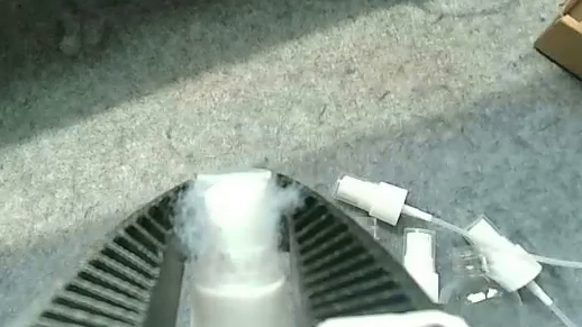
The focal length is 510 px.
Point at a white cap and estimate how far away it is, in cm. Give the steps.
Location: (514, 268)
Opposite edges: (488, 269), (510, 242)
Span in the image = √((510 − 488)² + (269 − 242)²) = 35 px
True span ≈ 2.0 cm
Distance = focal length × true span / span in the image = 510 × 2.0 / 35 = 29.1 cm
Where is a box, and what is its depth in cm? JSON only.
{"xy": [563, 43], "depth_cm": 30.9}
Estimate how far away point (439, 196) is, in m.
0.315
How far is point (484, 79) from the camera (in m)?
0.332
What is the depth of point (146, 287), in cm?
9.7
